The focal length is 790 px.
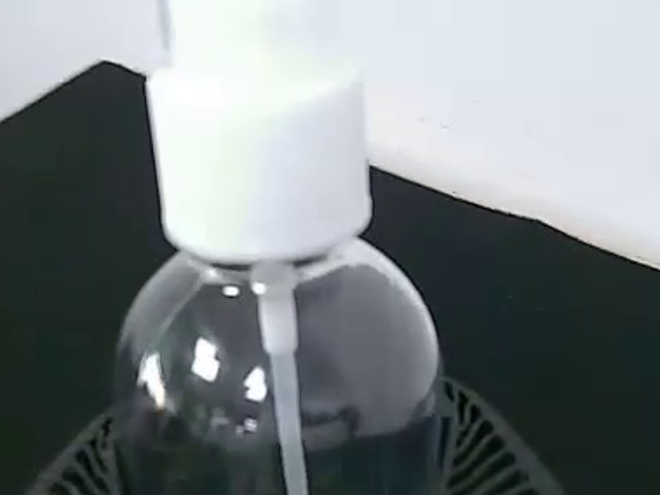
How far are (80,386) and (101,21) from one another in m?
0.280

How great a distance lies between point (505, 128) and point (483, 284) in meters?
0.100

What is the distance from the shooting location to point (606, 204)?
378 mm

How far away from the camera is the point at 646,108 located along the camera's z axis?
35.0cm

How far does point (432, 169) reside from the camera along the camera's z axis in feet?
1.436

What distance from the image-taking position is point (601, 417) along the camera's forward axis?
10.91 inches

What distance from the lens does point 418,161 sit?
44.2cm

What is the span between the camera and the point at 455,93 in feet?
1.338

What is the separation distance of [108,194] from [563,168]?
0.720 feet

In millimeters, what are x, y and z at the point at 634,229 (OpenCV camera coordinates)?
(142, -8, 369)

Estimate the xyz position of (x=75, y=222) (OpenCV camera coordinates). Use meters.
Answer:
(-0.117, -0.011, 0.366)

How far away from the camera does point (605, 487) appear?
0.257 metres

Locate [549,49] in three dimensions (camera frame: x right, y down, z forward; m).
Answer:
(0.100, -0.089, 0.366)

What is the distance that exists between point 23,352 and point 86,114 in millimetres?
185

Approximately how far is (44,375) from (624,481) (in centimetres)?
20.9

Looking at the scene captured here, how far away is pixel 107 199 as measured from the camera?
0.381 metres

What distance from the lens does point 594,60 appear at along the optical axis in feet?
1.168

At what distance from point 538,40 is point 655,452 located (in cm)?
19.4
